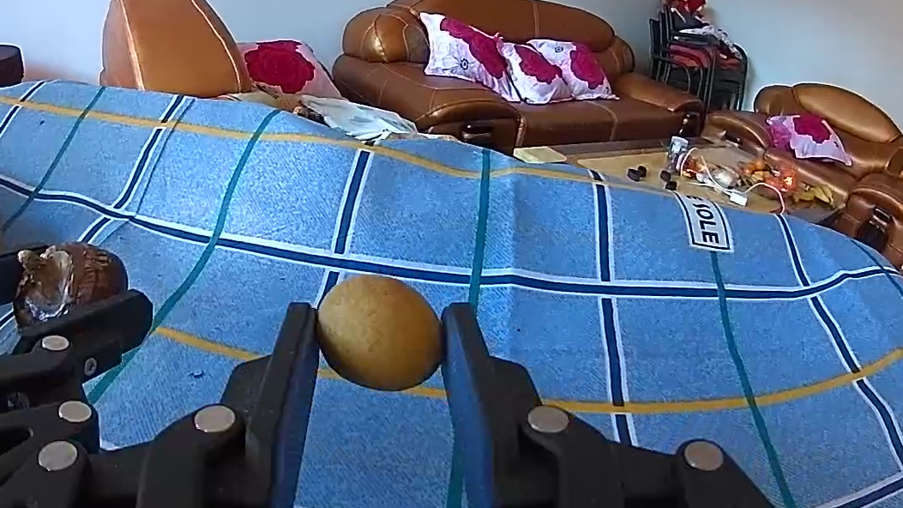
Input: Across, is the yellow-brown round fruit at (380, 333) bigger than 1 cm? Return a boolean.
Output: True
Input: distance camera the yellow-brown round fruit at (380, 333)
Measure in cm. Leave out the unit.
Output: 10.7
